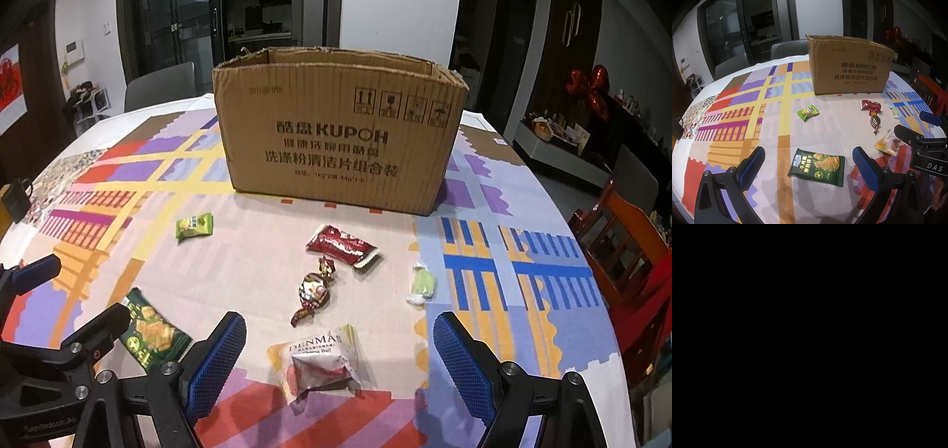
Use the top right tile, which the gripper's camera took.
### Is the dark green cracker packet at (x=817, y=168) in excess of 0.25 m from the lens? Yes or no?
no

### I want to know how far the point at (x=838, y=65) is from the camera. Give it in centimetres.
About 22 cm.

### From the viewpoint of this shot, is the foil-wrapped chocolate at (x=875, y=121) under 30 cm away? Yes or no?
yes

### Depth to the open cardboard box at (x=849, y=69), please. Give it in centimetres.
Somewhere near 23 cm.

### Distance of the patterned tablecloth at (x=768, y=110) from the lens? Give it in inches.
Around 11 in.

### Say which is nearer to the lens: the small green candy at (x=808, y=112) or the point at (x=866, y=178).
It looks like the point at (x=866, y=178) is nearer.

